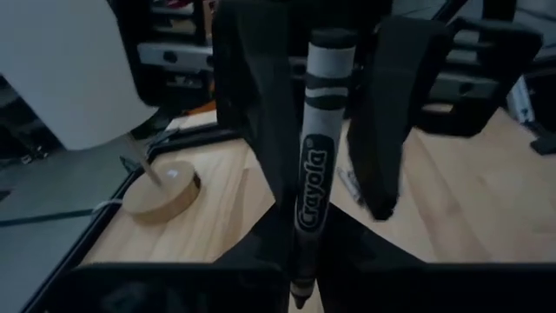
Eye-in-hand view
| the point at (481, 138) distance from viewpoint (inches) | 17.5 |
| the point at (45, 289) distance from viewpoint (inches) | 15.9 |
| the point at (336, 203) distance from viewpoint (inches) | 16.3 |
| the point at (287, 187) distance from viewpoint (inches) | 2.9 |
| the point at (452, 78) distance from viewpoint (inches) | 5.1 |
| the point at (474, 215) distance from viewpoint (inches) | 13.4 |
